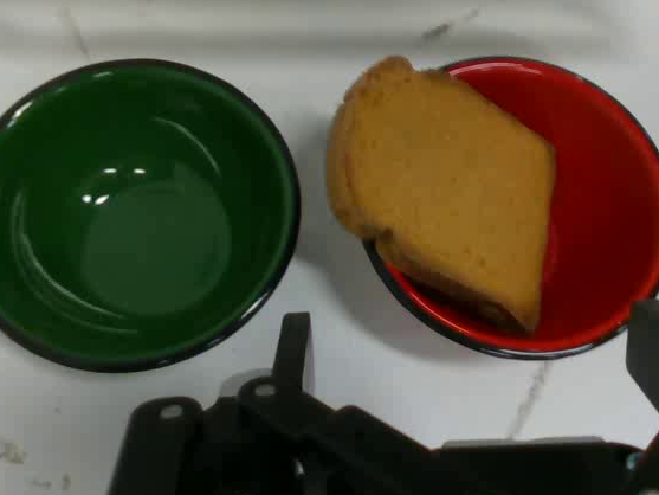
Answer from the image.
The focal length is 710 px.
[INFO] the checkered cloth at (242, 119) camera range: no checkered cloth in view
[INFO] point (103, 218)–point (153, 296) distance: 4.8 cm
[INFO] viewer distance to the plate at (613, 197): 34.8 cm
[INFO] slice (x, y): (452, 190)
